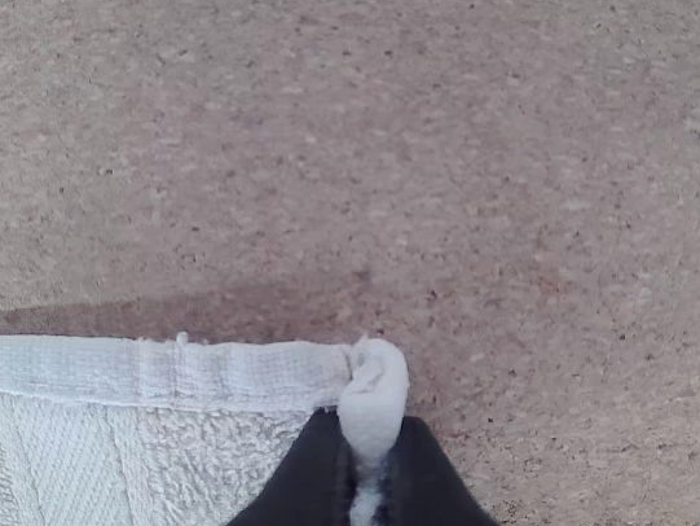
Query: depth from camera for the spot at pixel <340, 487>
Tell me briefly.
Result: 7.2 centimeters, roughly.
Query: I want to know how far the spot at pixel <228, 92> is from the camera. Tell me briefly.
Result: 10.0 centimeters or so.
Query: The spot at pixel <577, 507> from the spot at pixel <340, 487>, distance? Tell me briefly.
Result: roughly 5.5 centimeters
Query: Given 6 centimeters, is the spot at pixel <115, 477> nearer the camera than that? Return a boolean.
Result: false
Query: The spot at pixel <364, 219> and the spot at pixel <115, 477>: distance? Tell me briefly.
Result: Looks like 5.8 centimeters.
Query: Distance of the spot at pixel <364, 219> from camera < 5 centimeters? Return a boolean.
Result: false
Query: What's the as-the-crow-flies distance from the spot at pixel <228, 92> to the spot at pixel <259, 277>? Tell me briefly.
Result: Around 2.7 centimeters.
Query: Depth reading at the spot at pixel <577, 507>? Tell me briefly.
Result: 10.7 centimeters from the camera.
